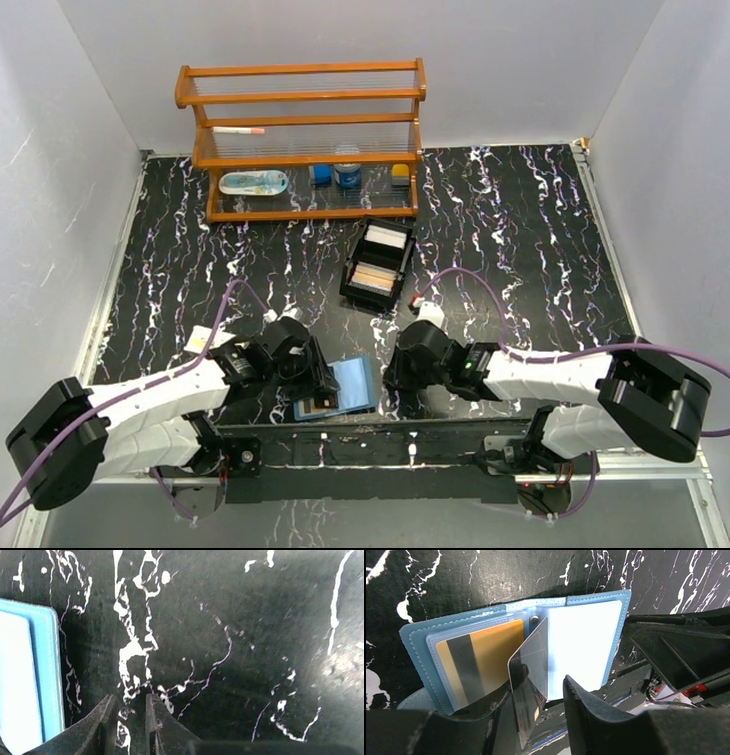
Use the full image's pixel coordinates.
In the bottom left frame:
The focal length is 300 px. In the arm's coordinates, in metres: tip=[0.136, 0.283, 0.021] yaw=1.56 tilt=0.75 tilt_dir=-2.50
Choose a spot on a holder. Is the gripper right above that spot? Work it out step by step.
Holder: pixel (29, 663)
Where the gripper would land: (138, 695)
Gap right in the picture ≈ -0.057 m
Gap up in the picture ≈ 0.014 m
Picture right, in the arm's axes = (cos(yaw), sin(yaw)) = (cos(1.56), sin(1.56)) = (0.011, 1.000)
Picture up, in the arm's axes = (-sin(yaw), cos(yaw)) = (-1.000, 0.011)
Move = gap right · picture right + gap up · picture up = -0.057 · (0.011, 1.000) + 0.014 · (-1.000, 0.011) = (-0.015, -0.057) m
Goal = tip + move = (0.136, 0.283) + (-0.015, -0.057) = (0.121, 0.226) m
Distance to move = √((-0.015)² + (-0.057)²) = 0.059 m
Lined up (within 0.02 m)? 0.059 ≥ 0.02, so no
